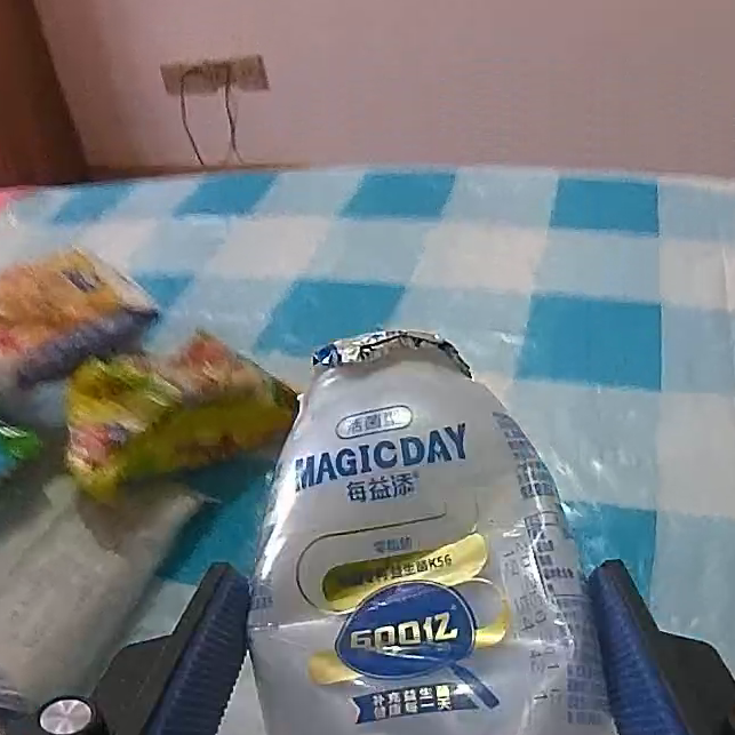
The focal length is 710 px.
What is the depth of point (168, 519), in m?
0.217
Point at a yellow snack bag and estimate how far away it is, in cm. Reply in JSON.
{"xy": [169, 410], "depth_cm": 21.9}
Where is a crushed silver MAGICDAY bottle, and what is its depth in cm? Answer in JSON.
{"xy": [398, 468], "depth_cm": 11.5}
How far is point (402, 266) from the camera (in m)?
0.334
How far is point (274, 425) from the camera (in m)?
0.249
